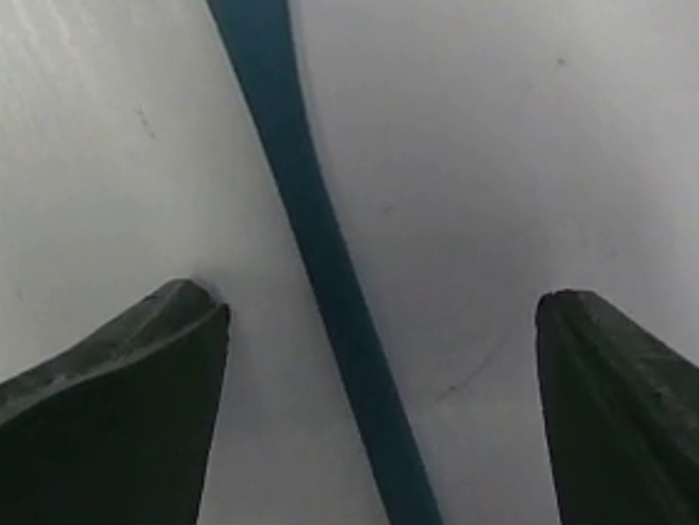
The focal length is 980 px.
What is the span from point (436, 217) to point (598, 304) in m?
0.030

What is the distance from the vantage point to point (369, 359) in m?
0.156

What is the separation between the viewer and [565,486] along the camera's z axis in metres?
0.130

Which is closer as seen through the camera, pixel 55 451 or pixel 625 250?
pixel 55 451

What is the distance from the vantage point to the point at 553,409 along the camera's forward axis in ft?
0.454

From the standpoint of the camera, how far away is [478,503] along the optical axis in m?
0.167

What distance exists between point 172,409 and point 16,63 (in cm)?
5.4

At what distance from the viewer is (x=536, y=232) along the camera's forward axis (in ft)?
0.498

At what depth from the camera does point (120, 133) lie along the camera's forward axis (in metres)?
0.141

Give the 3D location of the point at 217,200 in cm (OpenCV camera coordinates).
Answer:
(-1.9, -0.9, 14.6)

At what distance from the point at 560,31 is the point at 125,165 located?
0.220 ft

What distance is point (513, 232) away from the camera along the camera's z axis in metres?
0.152

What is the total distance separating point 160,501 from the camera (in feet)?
0.388

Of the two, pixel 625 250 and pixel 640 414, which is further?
pixel 625 250

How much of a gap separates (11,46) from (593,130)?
0.282 feet

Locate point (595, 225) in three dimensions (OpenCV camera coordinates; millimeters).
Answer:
(39, -6, 152)

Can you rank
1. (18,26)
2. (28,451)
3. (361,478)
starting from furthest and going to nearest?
(361,478), (18,26), (28,451)

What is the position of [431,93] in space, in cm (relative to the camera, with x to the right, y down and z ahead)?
(1.2, -2.5, 14.3)

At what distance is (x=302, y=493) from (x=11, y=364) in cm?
5.0

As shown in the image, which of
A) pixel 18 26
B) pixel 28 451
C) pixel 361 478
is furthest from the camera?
pixel 361 478

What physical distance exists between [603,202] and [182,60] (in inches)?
2.66

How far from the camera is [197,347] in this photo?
13.7cm

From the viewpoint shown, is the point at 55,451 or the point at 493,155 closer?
the point at 55,451
